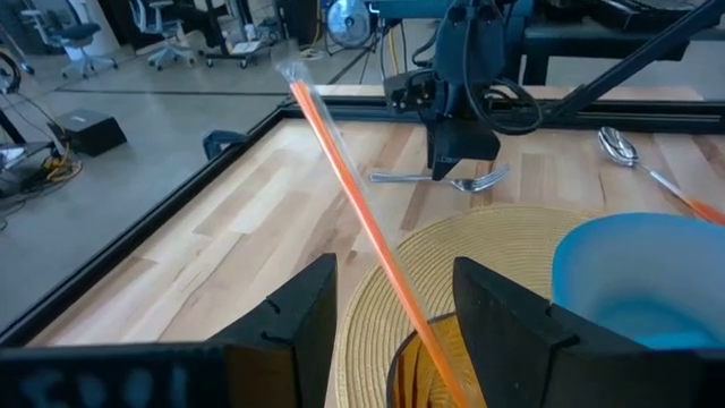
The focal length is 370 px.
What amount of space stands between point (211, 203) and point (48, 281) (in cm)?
216.2

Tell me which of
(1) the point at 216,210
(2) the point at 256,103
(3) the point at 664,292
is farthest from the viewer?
(2) the point at 256,103

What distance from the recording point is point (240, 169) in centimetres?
65.9

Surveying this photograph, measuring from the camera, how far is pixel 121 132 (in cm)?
354.6

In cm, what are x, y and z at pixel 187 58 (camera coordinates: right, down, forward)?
(-263.8, -220.3, 539.2)

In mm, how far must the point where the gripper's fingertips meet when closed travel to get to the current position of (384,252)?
104

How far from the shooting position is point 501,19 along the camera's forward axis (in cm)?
34.6

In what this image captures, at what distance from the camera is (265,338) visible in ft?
0.198

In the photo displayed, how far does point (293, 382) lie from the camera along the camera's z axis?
62 millimetres

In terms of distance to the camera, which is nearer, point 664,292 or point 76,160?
point 664,292

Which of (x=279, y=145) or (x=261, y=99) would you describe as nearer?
(x=279, y=145)

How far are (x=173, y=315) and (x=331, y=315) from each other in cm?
38.2

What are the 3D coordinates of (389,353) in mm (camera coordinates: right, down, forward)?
(22, 139, 348)

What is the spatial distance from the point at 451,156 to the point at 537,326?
348 mm

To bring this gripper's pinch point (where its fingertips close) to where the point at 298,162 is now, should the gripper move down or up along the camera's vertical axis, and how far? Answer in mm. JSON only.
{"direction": "up", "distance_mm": 99}

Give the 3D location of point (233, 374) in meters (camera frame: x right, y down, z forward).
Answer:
(-0.014, 0.018, 0.039)

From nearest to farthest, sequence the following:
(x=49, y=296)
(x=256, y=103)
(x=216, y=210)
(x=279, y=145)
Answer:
(x=49, y=296) → (x=216, y=210) → (x=279, y=145) → (x=256, y=103)

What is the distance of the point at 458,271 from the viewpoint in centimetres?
10.0

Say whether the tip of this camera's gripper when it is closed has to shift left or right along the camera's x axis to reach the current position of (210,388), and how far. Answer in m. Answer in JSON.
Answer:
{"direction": "left", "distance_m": 0.026}

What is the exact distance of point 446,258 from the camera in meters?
0.438

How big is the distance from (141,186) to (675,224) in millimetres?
3192

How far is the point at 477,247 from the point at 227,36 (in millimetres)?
5502

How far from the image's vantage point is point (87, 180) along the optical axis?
116.47 inches

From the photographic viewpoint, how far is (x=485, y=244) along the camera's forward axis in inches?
17.77

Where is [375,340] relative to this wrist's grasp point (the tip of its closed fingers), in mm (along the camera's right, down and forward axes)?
(0, 112, 251)

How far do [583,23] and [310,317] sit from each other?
1118mm
